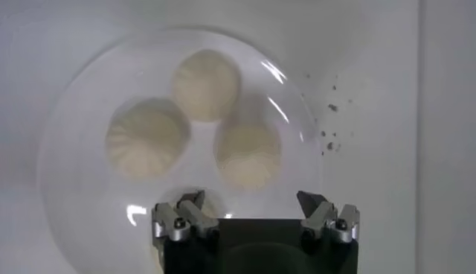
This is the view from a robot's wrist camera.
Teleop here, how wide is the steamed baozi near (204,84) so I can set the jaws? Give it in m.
0.081 metres
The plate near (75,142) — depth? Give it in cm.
26.4 centimetres
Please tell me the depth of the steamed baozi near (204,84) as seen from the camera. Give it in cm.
30.4 centimetres
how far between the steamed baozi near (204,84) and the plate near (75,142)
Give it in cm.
15.7 centimetres
